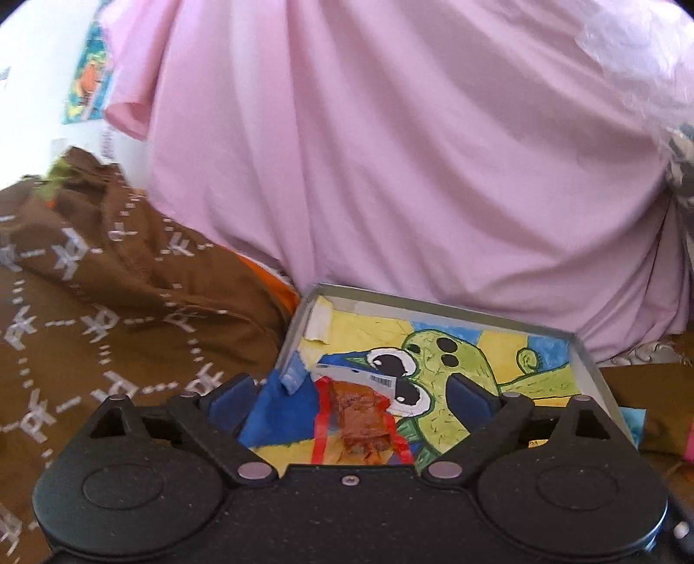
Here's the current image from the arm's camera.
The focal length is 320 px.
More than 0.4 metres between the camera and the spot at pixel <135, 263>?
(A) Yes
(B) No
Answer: (B) No
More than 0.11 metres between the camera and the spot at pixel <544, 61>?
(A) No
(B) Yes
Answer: (B) Yes
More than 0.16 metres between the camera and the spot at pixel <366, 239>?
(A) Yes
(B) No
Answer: (A) Yes
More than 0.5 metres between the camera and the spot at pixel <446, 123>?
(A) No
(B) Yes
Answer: (A) No
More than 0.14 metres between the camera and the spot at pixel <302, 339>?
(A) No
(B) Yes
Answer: (B) Yes
